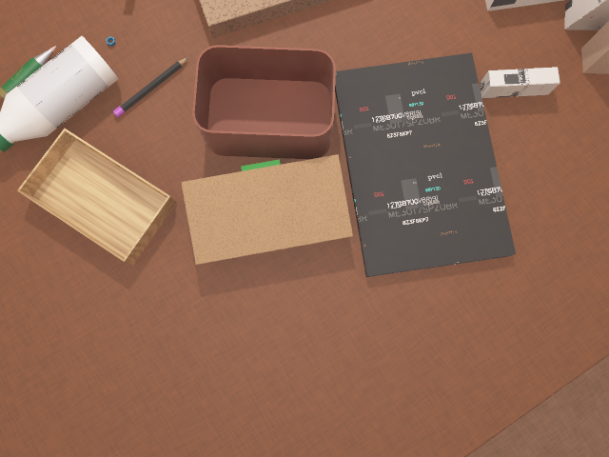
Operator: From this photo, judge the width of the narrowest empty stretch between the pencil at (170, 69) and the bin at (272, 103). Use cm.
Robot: 4.2
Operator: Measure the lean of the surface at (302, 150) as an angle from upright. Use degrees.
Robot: 0
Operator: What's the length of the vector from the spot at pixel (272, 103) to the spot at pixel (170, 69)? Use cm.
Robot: 12.8
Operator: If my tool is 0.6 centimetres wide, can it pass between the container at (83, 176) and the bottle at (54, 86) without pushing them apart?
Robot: yes
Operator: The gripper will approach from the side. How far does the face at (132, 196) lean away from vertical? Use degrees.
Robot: 90
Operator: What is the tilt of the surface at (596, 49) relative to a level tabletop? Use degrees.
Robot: 90
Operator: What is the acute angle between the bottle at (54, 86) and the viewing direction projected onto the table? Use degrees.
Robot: 48
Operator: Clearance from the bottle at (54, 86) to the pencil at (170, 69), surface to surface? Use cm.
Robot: 2.4
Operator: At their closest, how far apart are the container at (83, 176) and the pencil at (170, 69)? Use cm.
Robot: 4.6
